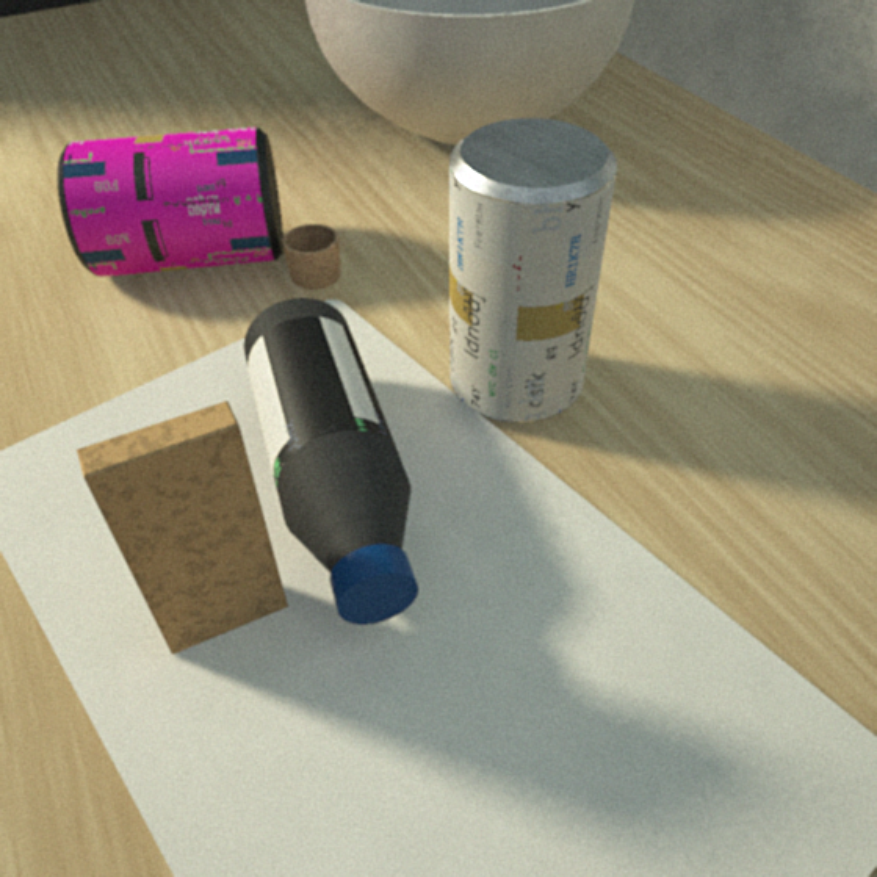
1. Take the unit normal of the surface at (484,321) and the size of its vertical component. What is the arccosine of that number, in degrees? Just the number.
90
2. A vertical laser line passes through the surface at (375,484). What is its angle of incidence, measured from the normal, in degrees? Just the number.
35
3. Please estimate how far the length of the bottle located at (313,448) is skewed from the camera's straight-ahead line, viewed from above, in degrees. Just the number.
17
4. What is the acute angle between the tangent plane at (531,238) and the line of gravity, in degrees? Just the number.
0
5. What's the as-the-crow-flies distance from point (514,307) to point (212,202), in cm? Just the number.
19
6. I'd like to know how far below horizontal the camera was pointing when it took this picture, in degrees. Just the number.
46
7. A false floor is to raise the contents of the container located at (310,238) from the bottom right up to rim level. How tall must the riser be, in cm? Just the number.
2
